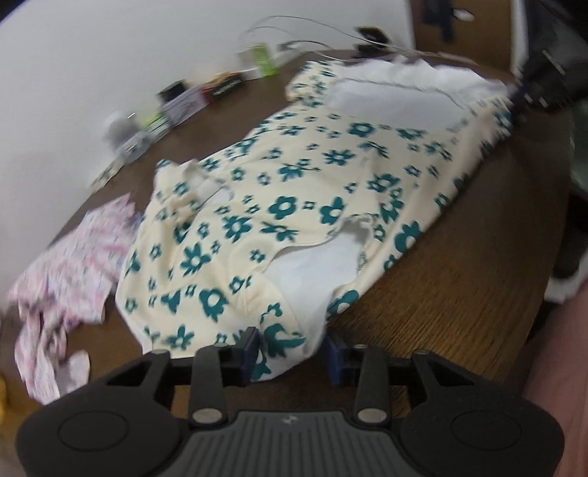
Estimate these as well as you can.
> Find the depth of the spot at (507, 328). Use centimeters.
about 13.1cm
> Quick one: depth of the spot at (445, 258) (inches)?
about 7.0in
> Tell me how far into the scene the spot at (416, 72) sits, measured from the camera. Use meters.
about 0.376m
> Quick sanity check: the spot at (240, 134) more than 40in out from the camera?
no
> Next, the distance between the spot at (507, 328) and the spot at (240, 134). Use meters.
about 0.414m
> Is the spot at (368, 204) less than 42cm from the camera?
yes
